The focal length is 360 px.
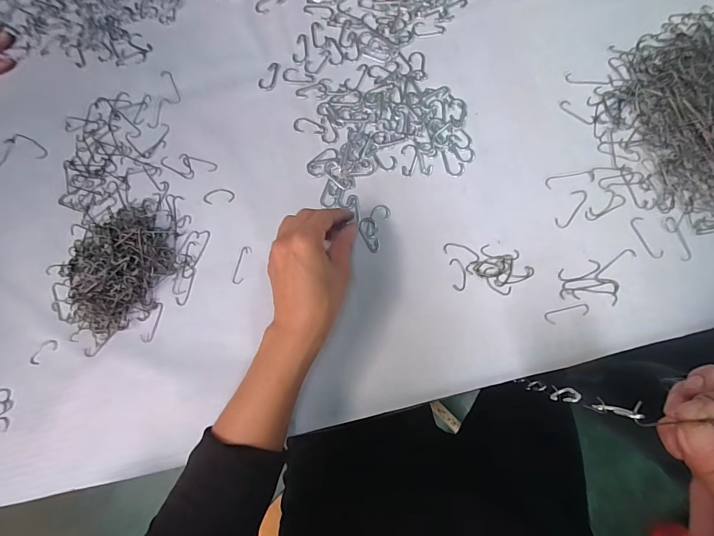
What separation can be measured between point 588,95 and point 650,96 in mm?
57

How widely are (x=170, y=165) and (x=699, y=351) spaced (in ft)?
2.821

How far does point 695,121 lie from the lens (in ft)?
1.069

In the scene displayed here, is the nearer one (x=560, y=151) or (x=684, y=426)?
(x=684, y=426)

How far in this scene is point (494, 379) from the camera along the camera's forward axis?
0.326m

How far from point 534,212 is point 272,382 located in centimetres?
29.1

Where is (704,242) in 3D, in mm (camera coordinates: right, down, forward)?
(332, -24, 318)

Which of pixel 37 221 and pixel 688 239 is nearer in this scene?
pixel 688 239

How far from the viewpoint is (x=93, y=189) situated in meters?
0.423

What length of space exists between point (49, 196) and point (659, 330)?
640 mm

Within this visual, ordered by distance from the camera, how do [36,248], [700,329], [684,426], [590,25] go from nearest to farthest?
1. [684,426]
2. [700,329]
3. [590,25]
4. [36,248]

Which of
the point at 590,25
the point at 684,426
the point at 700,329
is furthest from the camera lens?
the point at 590,25

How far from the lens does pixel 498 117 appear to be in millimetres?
373

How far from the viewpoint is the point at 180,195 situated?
0.410 m

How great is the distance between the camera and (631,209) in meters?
0.334

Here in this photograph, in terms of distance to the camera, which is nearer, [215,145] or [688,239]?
[688,239]

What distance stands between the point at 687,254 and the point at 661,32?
238 millimetres

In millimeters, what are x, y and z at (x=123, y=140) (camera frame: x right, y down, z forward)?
(-261, -143, 431)

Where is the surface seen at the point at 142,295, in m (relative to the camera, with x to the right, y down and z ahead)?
(-0.217, 0.029, 0.383)

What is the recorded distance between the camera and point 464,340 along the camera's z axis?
339mm

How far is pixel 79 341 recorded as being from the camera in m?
0.378

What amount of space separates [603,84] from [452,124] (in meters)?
0.161

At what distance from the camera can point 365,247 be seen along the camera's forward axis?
0.368 metres
